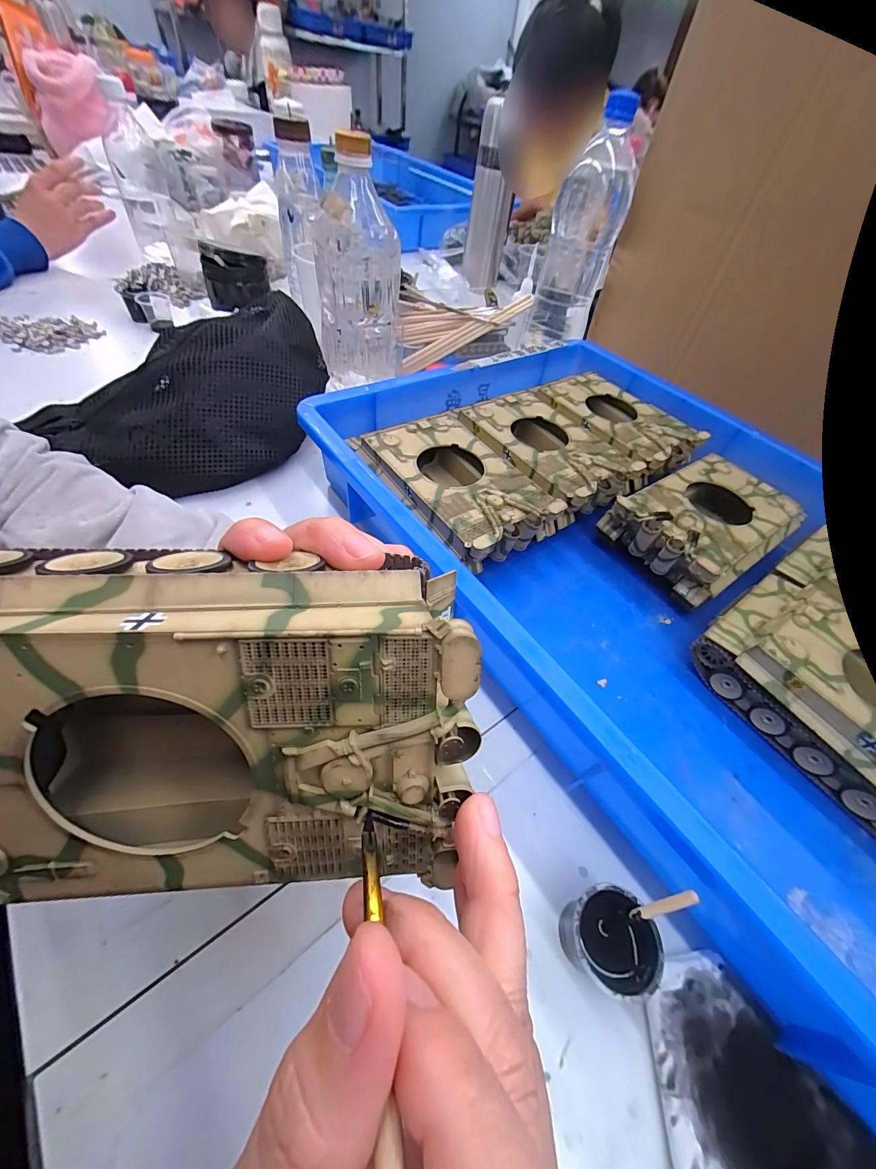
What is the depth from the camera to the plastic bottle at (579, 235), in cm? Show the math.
Edge pixels: (633, 91), (538, 348)
True size across the view ≈ 32.0 cm
Size in the image = √((633 - 538)² + (348 - 91)²) = 274 px
Focal length ≈ 400 px
Distance from the camera = focal length × true size / size in the image = 400 × 32.0 / 274 = 46.7 cm
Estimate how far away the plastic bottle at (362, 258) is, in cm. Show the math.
Edge pixels: (357, 130), (357, 385)
True size across the view ≈ 26.2 cm
Size in the image = 385 - 130 = 255 px
Distance from the camera = focal length × true size / size in the image = 400 × 26.2 / 255 = 41.1 cm
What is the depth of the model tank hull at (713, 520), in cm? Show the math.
Edge pixels: (616, 498), (726, 588)
True size across the view ≈ 12.2 cm
Size in the image = √((726 - 616)² + (588 - 498)²) = 142 px
Distance from the camera = focal length × true size / size in the image = 400 × 12.2 / 142 = 34.4 cm
